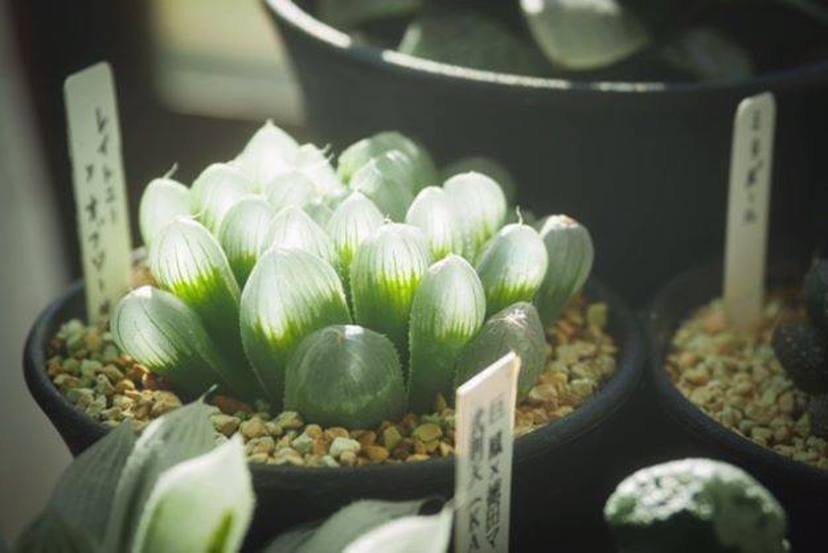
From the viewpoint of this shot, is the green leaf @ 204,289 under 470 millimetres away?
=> yes
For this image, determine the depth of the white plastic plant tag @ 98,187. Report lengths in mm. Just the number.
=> 304
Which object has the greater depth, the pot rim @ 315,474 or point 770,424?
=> point 770,424
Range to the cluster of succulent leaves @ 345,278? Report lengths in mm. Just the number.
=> 285
